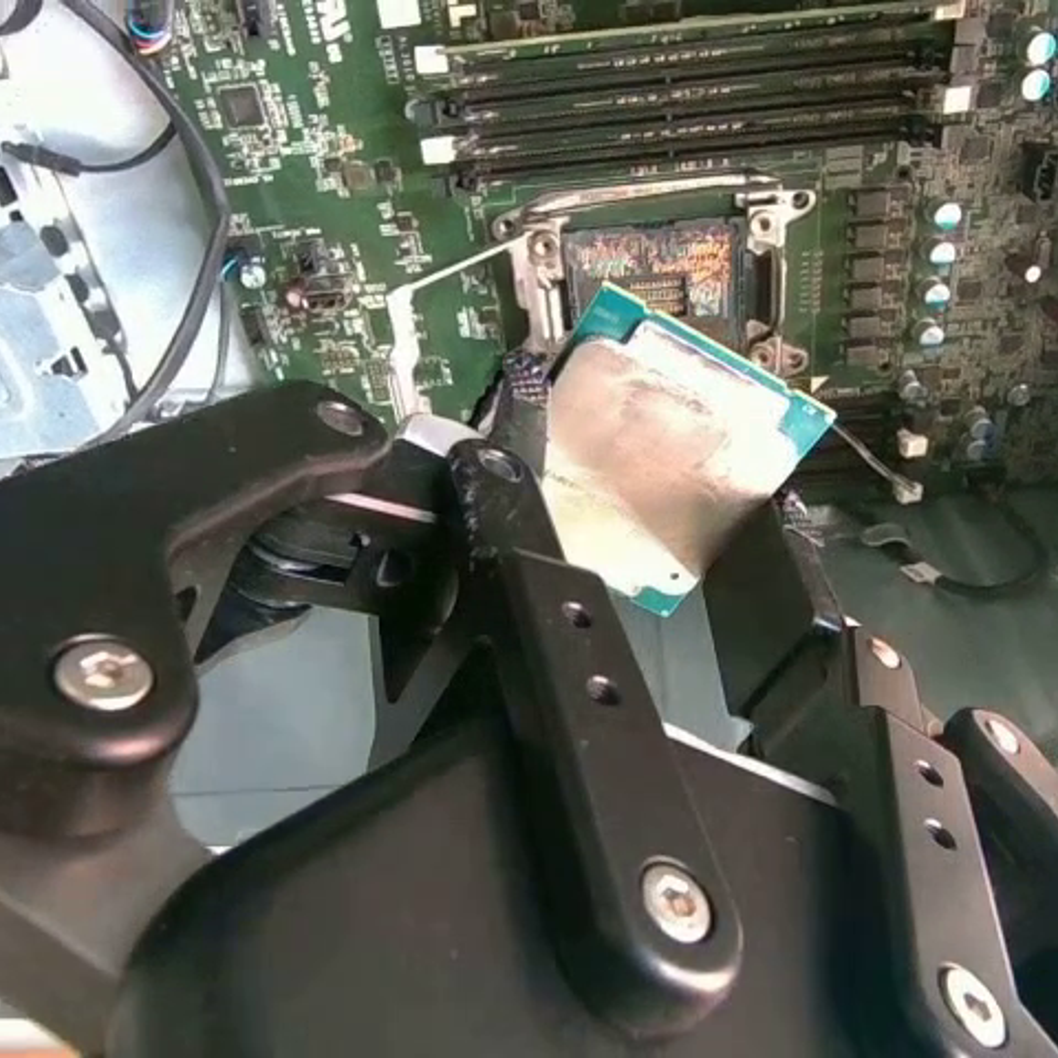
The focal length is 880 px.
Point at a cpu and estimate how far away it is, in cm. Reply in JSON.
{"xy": [666, 452], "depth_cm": 14.0}
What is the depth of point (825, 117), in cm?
26.1
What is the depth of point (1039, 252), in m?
0.280
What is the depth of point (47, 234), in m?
0.293
